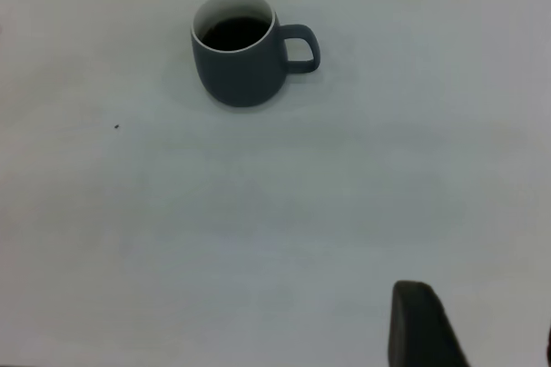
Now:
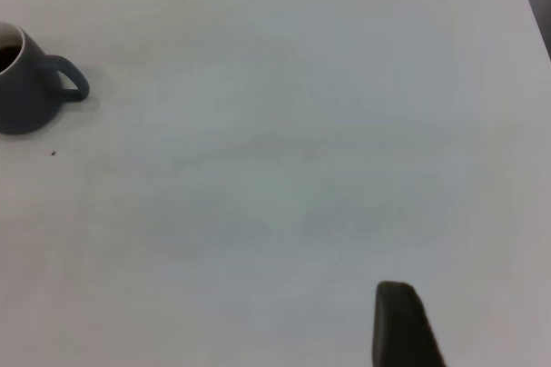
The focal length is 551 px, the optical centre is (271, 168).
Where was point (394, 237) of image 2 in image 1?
[447, 240]
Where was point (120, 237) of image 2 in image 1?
[174, 217]
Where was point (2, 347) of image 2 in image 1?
[56, 312]
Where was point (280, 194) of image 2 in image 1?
[334, 188]
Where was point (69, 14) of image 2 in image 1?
out of view
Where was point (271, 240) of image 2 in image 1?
[322, 232]
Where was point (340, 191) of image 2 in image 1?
[395, 189]
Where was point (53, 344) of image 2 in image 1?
[104, 314]
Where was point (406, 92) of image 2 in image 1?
[469, 94]
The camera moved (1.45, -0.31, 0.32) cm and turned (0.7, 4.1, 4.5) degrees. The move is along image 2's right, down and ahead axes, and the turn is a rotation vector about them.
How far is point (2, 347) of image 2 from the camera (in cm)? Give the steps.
Match in image 1: (56, 312)
Lens distortion: small
Without the rotation = (56, 312) rotated by (-0.7, -4.1, -4.5) degrees = (21, 342)
Disparity in x = 21 − 2 = 19 px
Pixels from centre = 21 − 271 = -250 px
Depth = (focal length × move right − pixels from centre × move ahead) / disparity = (551 × 1.45 − (-250) × 0.32) / 19 = (798.95 − (-80)) / 19 = 878.95 / 19 = 46.3 cm
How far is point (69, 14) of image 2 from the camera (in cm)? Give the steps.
Match in image 1: out of view, so can't triangulate
Estimated depth ≈ 64.9 cm
